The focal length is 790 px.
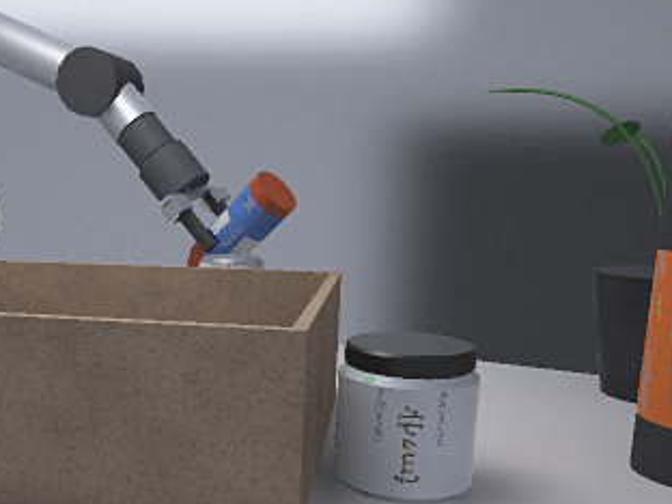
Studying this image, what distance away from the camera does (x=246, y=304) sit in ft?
2.342

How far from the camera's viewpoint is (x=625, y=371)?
2.555 ft

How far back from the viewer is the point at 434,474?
488 mm

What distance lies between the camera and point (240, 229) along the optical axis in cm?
87.2

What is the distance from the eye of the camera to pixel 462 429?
49.6 centimetres

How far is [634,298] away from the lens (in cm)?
76.1

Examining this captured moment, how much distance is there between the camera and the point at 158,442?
0.427m

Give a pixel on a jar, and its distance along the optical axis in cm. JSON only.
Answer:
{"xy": [406, 416], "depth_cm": 48.3}

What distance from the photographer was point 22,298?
0.728 m
